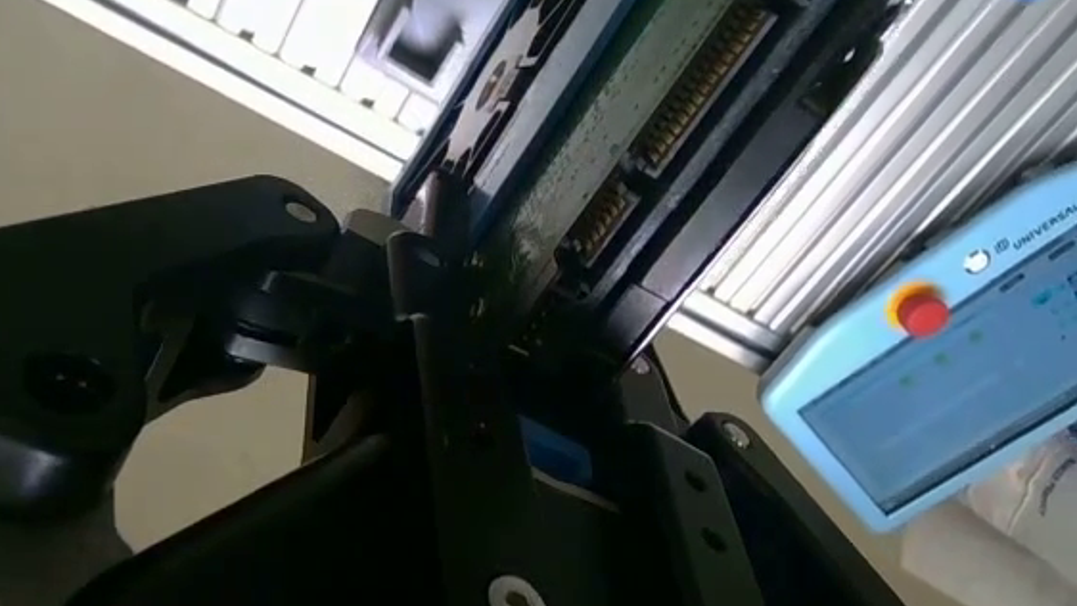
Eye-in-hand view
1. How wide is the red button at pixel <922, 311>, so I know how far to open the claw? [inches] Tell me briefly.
Width-wise, the red button at pixel <922, 311> comes in at 1.2in.
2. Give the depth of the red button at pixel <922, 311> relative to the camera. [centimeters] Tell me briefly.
The depth of the red button at pixel <922, 311> is 49.3cm.
